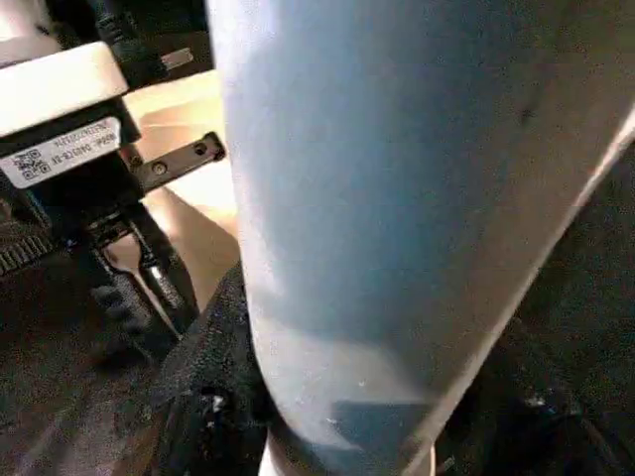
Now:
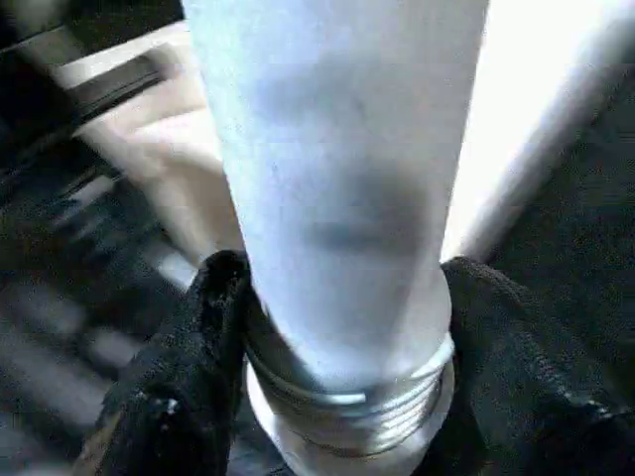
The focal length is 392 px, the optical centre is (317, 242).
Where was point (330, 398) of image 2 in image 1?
out of view
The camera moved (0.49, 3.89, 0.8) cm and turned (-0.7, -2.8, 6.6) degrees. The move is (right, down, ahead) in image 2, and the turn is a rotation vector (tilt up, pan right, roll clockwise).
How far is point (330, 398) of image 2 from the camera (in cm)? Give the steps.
Match in image 1: out of view, so can't triangulate
Depth by eye ≈ 8.9 cm
